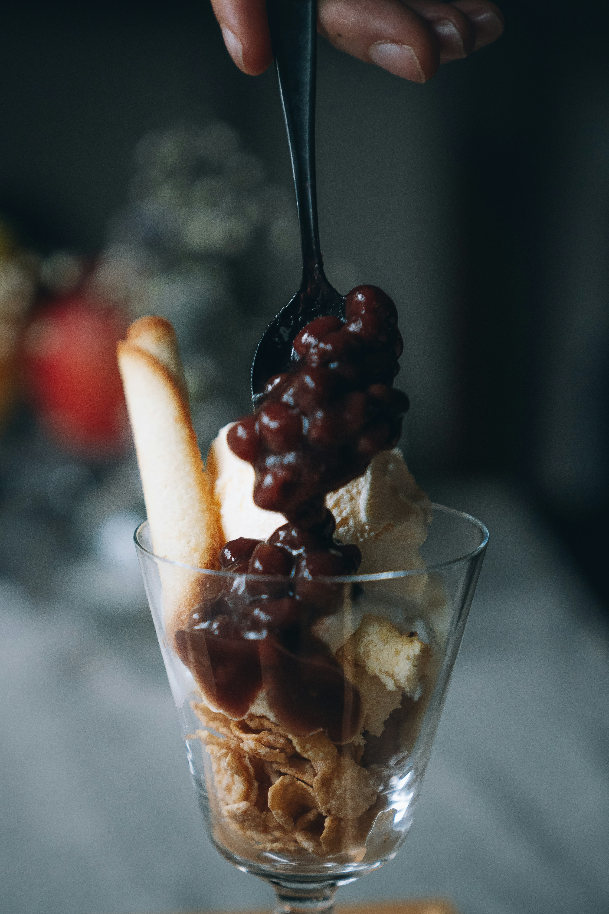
<question>Can you tell how far the glass rim is from the camera?</question>
<answer>That's 22.7 cm.</answer>
<question>The cornflake at pixel x=345, y=788 closer than 10 cm to the lens?</question>
<answer>no</answer>
<question>Next, the distance between the toasted sponge cake finger at pixel x=169, y=462 and the vanilla ice cream scoop at pixel x=353, y=507.</question>
<answer>~4.7 cm</answer>
<question>What's the distance from my viewpoint to the vanilla ice cream scoop?</question>
<answer>It's roughly 25.9 cm from the lens.</answer>
<question>Pixel x=378, y=739: less than 15 cm from camera?</question>
<answer>no</answer>
<question>In the actual world, pixel x=378, y=739 is how far from the cornflake at pixel x=345, y=788?</question>
<answer>Approximately 1.3 cm.</answer>
<question>Is pixel x=245, y=29 more in the foreground than pixel x=339, y=471?</question>
<answer>no</answer>
<question>what depth is the toasted sponge cake finger at pixel x=169, y=462 at</question>
<answer>26.7 cm from the camera.</answer>
